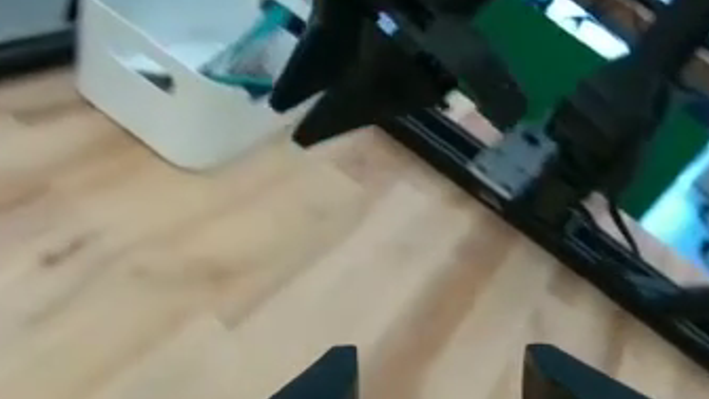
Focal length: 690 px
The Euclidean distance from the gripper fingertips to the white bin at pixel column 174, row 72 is 403 millimeters.
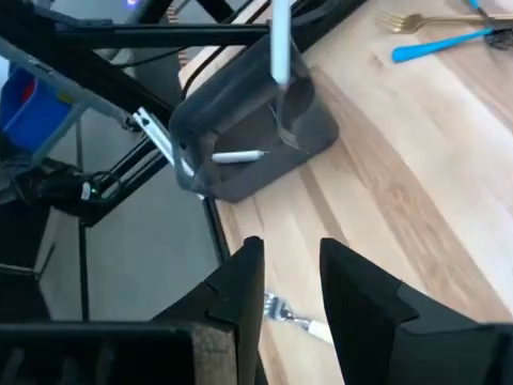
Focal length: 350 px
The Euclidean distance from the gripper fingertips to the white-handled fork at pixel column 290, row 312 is 282 millimeters.
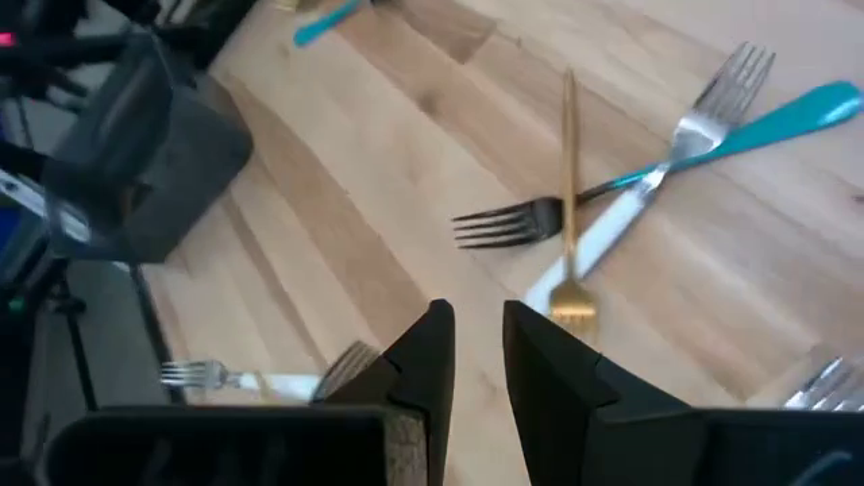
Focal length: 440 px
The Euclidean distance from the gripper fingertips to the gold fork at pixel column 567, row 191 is 170 millimeters.
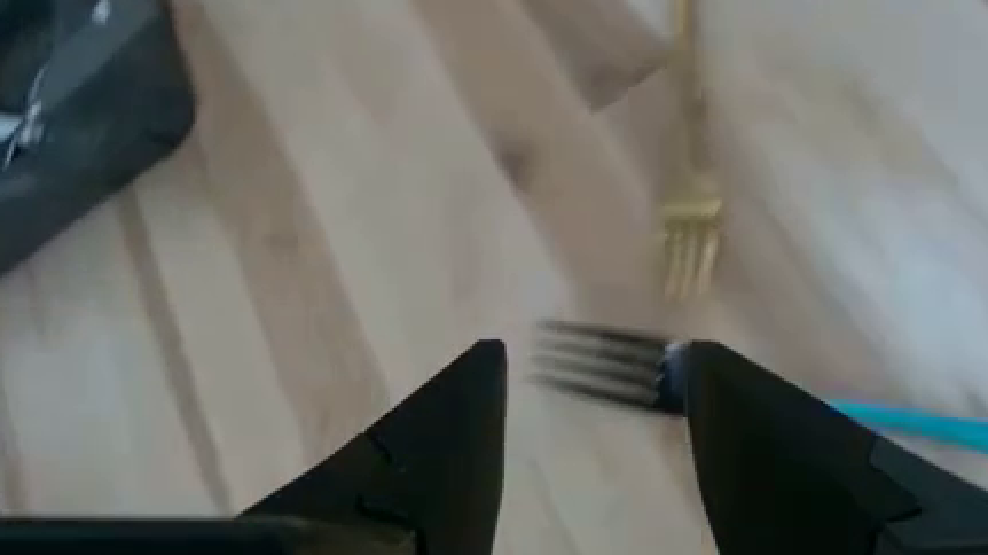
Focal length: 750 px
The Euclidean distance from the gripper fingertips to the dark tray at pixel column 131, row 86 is 333 millimeters.
